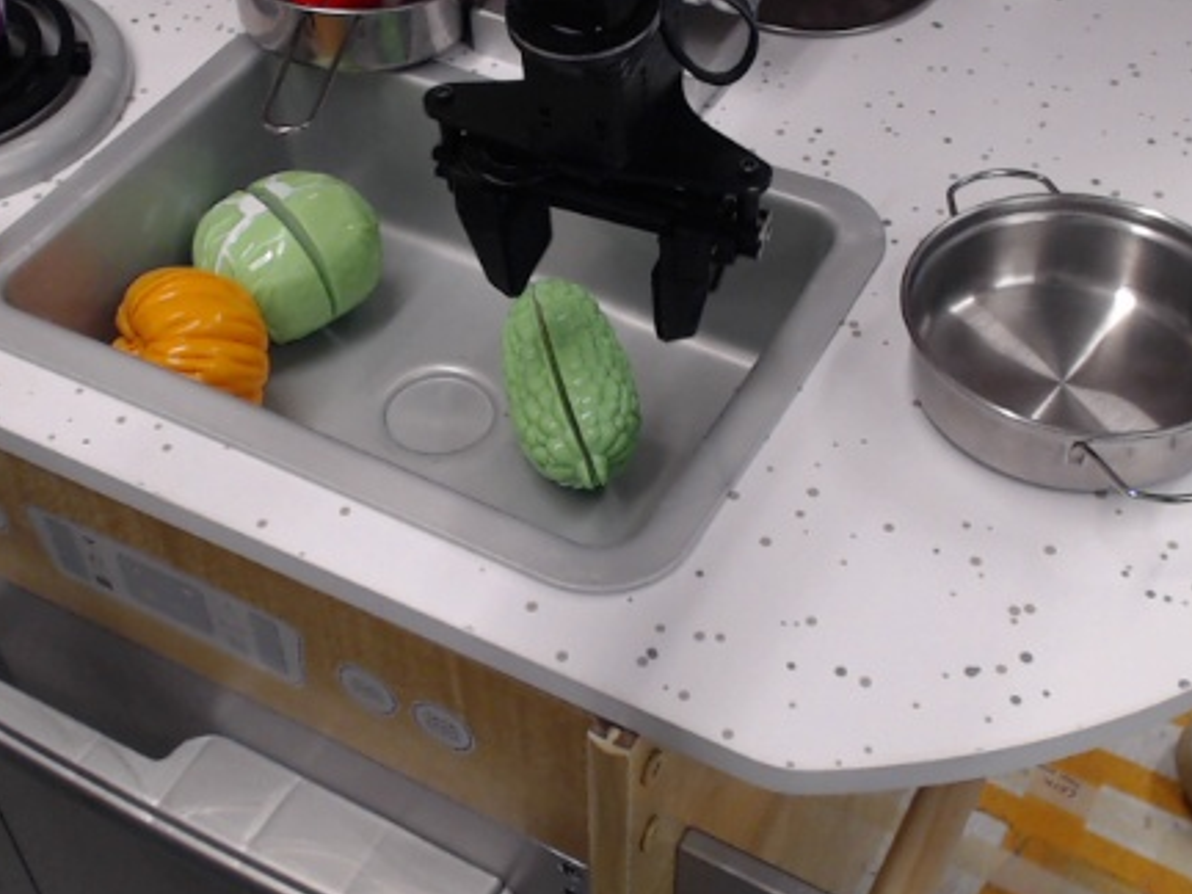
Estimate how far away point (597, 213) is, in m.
0.481
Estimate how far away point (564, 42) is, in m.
0.420
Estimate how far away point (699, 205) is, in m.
0.460
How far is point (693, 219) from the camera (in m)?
0.461
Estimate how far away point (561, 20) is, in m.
0.420
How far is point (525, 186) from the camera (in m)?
0.484
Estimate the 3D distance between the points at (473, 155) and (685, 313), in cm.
7.6
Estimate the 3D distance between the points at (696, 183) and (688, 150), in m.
0.012
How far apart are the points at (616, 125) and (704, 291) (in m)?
0.060
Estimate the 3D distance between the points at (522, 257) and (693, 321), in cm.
6.1
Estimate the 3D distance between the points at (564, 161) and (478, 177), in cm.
3.1
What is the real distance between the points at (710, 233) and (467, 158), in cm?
7.5
